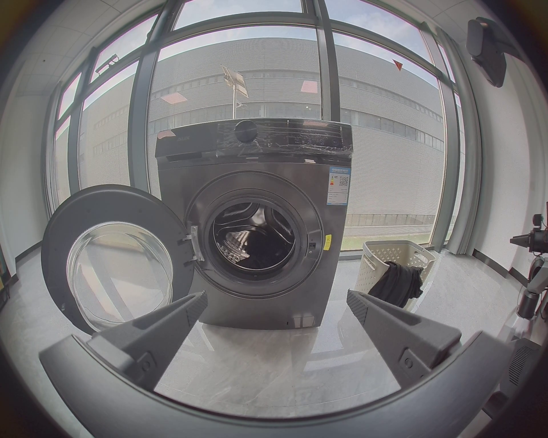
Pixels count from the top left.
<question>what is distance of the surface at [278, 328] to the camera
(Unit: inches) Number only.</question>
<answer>23</answer>
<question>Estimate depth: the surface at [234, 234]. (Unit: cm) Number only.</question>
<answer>68</answer>
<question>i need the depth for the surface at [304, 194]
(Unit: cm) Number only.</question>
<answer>41</answer>
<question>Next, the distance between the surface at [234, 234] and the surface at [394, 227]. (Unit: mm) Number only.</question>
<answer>1396</answer>
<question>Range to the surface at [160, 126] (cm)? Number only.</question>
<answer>90</answer>
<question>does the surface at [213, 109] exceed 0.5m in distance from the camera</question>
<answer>Yes.</answer>
